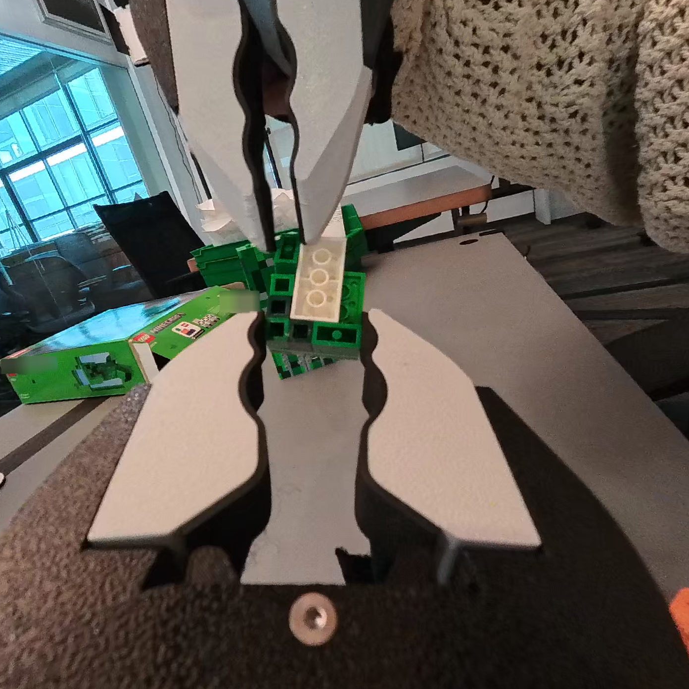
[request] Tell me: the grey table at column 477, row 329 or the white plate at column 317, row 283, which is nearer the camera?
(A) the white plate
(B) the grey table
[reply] (A)
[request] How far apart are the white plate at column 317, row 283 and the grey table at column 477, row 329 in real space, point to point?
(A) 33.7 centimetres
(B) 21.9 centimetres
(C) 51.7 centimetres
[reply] (A)
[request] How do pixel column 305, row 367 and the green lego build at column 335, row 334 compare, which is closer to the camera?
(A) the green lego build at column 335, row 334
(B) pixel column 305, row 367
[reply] (A)
